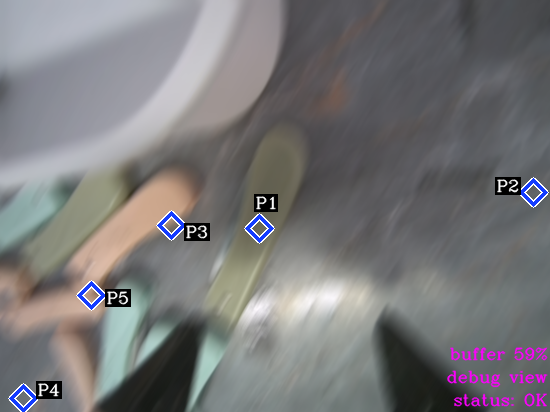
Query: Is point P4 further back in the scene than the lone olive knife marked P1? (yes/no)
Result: yes
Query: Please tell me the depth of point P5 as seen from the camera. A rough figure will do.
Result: 15 centimetres
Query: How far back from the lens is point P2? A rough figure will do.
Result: 9 centimetres
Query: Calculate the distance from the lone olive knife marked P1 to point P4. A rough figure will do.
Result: 27 centimetres
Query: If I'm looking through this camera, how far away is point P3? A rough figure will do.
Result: 13 centimetres
